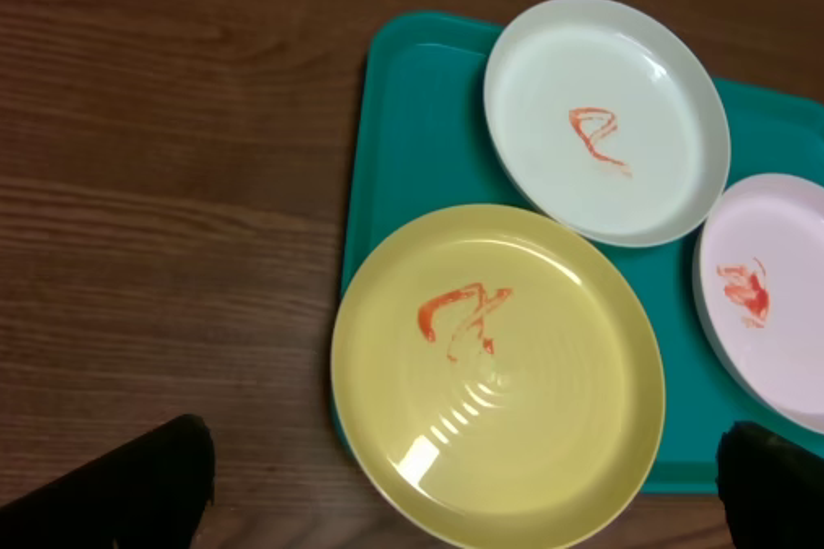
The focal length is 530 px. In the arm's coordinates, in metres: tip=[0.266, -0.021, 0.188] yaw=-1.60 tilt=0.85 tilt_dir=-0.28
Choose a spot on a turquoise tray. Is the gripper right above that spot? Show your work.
Turquoise tray: pixel (426, 168)
Where the gripper would land: (364, 451)
Offset right in the picture: about 0.028 m
Offset up in the picture: about 0.171 m
Picture right, in the arm's axes = (cos(yaw), sin(yaw)) = (cos(-1.60), sin(-1.60)) = (-0.029, -1.000)
Picture up, in the arm's axes = (-sin(yaw), cos(yaw)) = (1.000, -0.029)
Move = offset right * picture right + offset up * picture up = 0.028 * (-0.029, -1.000) + 0.171 * (1.000, -0.029) = (0.170, -0.033) m
Target = tip + move = (0.266, -0.021) + (0.170, -0.033) = (0.436, -0.054) m
Length of the move = sqrt(0.170^2 + (-0.033)^2) = 0.173 m
Lined up (within 0.02 m)? 0.173 >= 0.02, so no
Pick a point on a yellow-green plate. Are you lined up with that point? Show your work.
Yellow-green plate: pixel (499, 371)
Where the gripper would land: (364, 451)
Offset right in the picture: about 0.073 m
Offset up in the picture: about 0.044 m
Picture right, in the arm's axes = (cos(yaw), sin(yaw)) = (cos(-1.60), sin(-1.60)) = (-0.029, -1.000)
Picture up, in the arm's axes = (-sin(yaw), cos(yaw)) = (1.000, -0.029)
Move = offset right * picture right + offset up * picture up = 0.073 * (-0.029, -1.000) + 0.044 * (1.000, -0.029) = (0.042, -0.074) m
Target = tip + move = (0.266, -0.021) + (0.042, -0.074) = (0.308, -0.095) m
Length of the move = sqrt(0.042^2 + (-0.074)^2) = 0.085 m
Lined up (within 0.02 m)? 0.085 >= 0.02, so no
